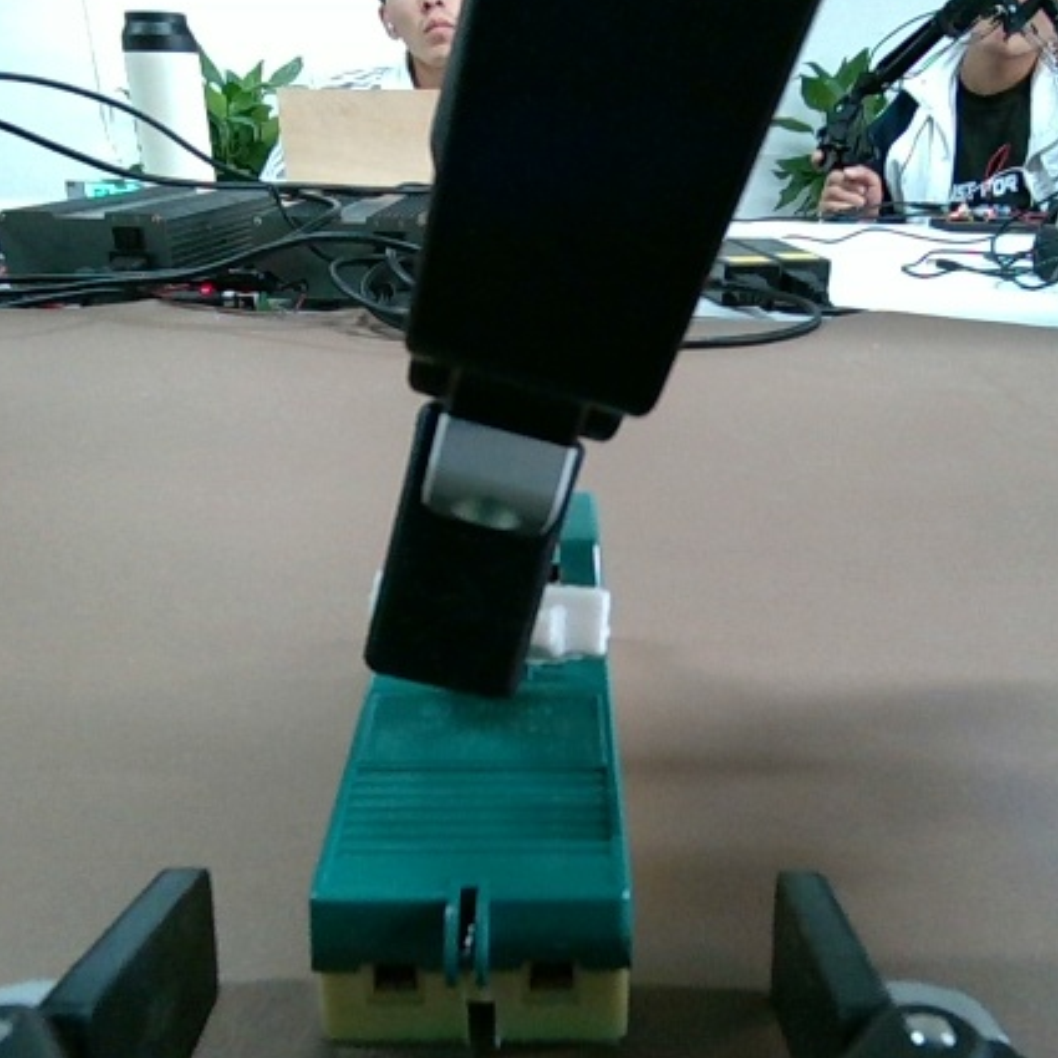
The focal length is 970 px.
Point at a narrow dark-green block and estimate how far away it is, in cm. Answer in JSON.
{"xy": [476, 822], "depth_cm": 14.3}
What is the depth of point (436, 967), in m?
0.13
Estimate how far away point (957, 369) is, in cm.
51.5
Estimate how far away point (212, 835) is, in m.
0.18
